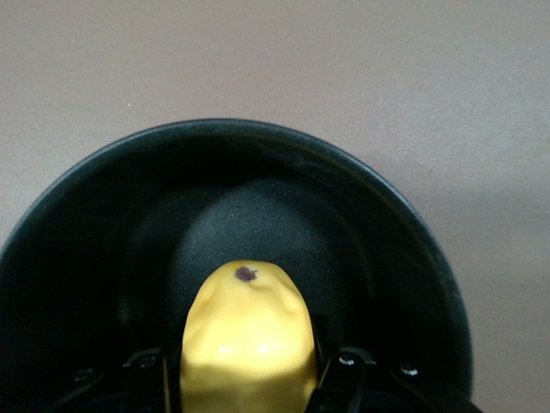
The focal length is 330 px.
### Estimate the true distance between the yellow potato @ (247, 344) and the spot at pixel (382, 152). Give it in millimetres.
135 millimetres

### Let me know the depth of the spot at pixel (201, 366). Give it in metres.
0.108 metres

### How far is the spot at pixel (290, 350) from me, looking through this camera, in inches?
4.3 inches

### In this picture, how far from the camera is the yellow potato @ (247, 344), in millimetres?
107 millimetres

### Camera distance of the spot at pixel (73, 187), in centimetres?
11.5 centimetres

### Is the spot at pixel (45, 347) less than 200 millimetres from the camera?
yes

